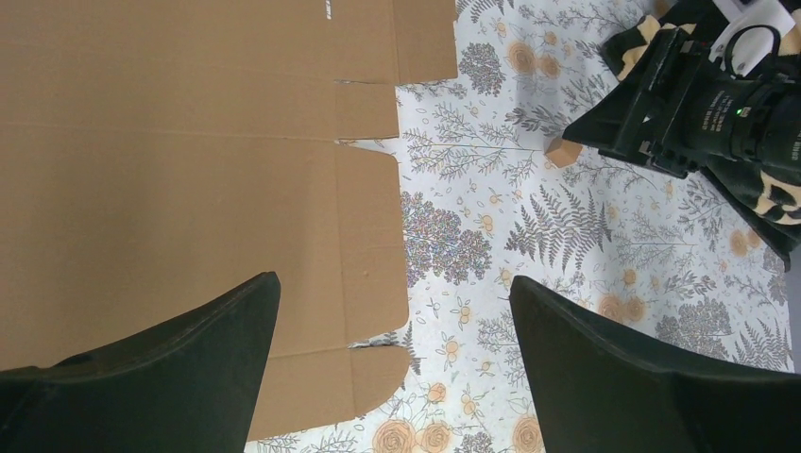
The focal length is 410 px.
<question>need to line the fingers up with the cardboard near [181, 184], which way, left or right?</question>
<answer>The answer is left.</answer>
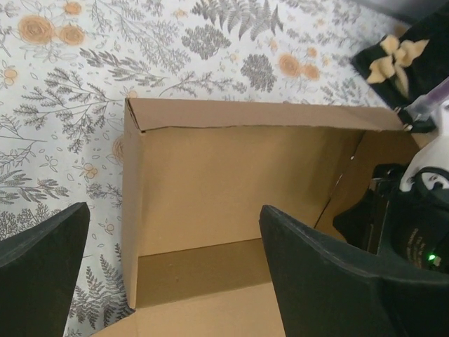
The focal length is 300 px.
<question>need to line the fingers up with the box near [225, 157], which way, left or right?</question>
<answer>The answer is right.</answer>
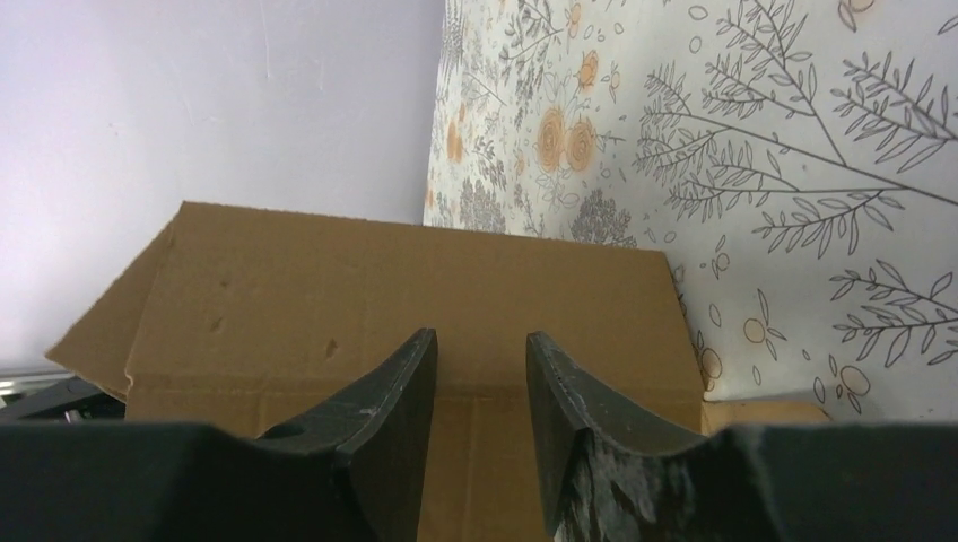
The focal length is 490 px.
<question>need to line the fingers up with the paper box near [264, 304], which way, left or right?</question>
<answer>The answer is left.</answer>
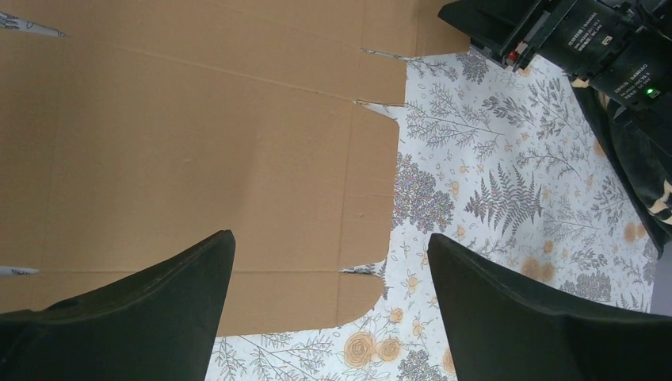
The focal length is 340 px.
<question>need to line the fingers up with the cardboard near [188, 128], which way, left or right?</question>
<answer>The answer is left.</answer>
